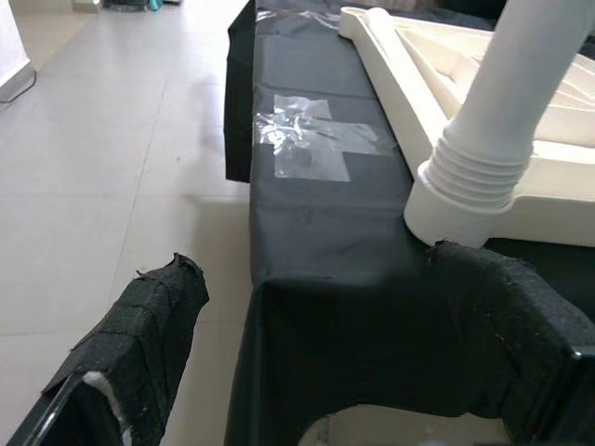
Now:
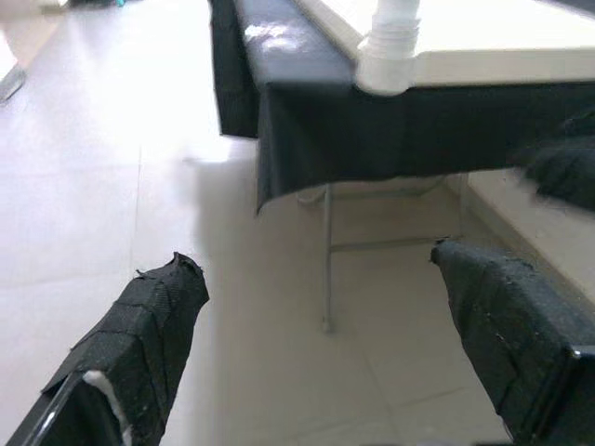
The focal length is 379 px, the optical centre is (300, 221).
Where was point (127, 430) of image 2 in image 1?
on the gripper
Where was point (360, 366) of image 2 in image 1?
out of view
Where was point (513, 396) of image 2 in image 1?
on the gripper
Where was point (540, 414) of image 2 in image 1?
on the gripper
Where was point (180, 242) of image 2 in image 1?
hidden
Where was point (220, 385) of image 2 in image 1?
out of view
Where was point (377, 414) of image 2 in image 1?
out of view
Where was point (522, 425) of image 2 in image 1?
on the gripper
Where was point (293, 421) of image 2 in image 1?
out of view
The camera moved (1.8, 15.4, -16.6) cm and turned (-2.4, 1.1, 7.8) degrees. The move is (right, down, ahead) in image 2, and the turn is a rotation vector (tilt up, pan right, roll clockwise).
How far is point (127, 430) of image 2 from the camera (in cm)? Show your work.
Same point in image 1: it moves with the camera, so can't triangulate
Estimated depth ≈ 6.8 cm
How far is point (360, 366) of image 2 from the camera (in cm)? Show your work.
Same point in image 1: out of view, so can't triangulate
Estimated depth ≈ 88.8 cm
